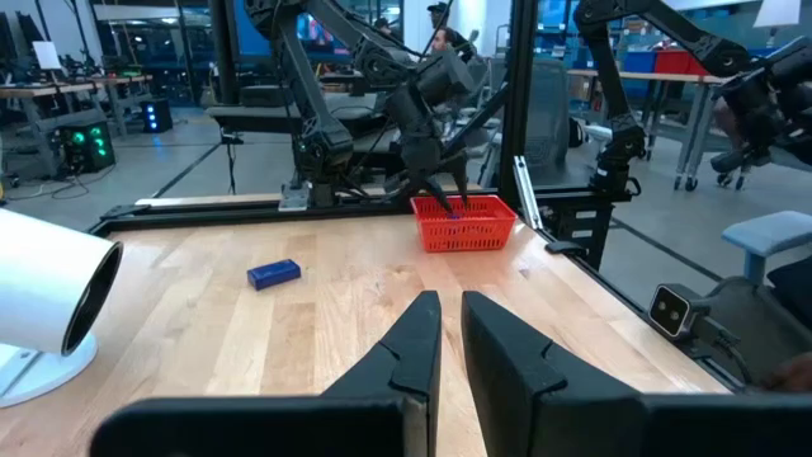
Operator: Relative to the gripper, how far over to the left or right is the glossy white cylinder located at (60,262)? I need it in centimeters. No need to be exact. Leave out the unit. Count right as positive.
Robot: -29
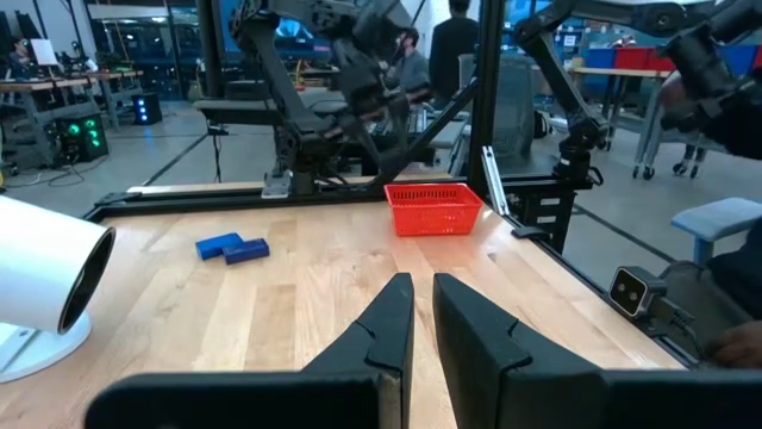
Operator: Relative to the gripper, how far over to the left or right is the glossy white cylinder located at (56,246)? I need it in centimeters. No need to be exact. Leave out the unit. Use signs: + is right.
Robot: -29
